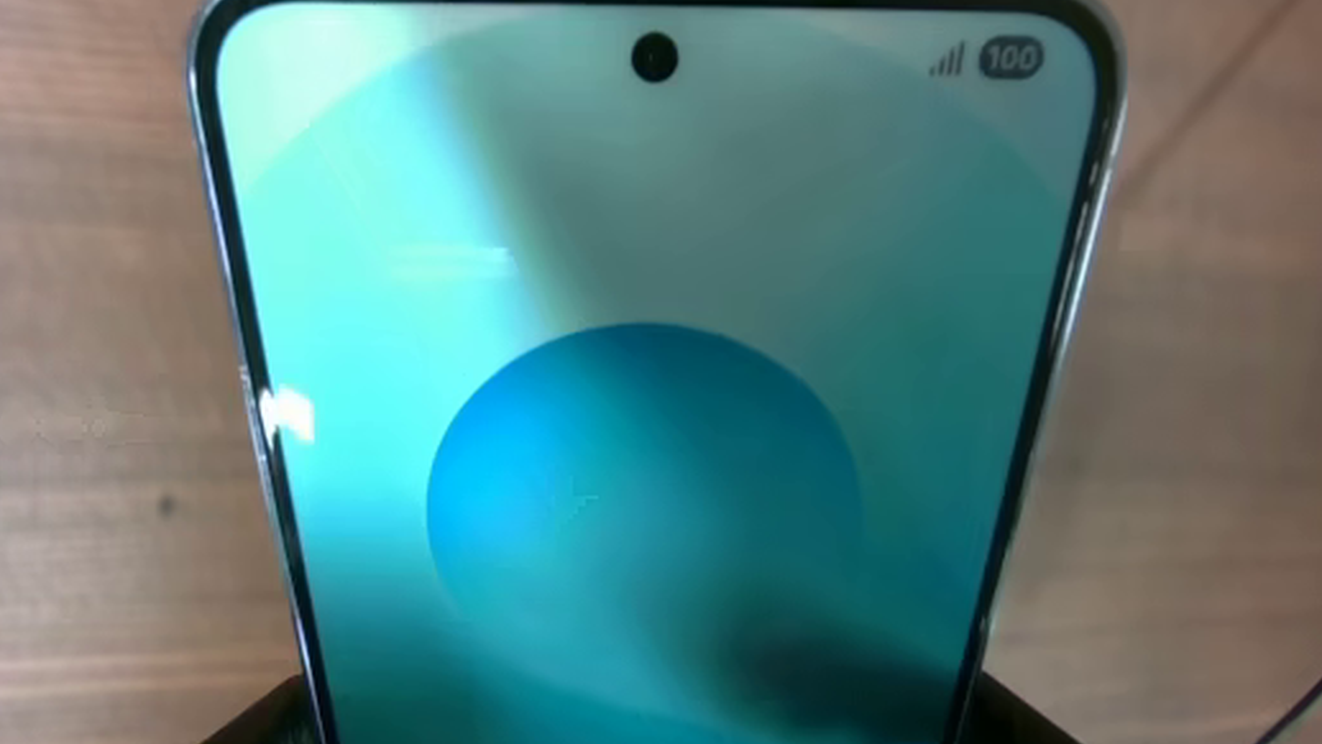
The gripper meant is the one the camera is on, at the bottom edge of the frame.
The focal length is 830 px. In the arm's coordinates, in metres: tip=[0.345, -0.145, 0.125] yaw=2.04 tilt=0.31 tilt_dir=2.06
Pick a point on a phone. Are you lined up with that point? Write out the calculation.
Phone: pixel (655, 223)
Where the gripper would land: (631, 719)
Error right in the picture ≈ 0.002 m
Error up in the picture ≈ 0.056 m
Picture right, in the arm's axes = (cos(yaw), sin(yaw)) = (cos(2.04), sin(2.04)) = (-0.452, 0.892)
Picture up, in the arm's axes = (-sin(yaw), cos(yaw)) = (-0.892, -0.452)
Move = error right × picture right + error up × picture up = 0.002 × (-0.452, 0.892) + 0.056 × (-0.892, -0.452) = (-0.051, -0.024) m
Target = tip + move = (0.345, -0.145) + (-0.051, -0.024) = (0.294, -0.169) m
Distance to move = √((-0.051)² + (-0.024)²) = 0.056 m
Lined up (within 0.02 m)? 0.056 ≥ 0.02, so no
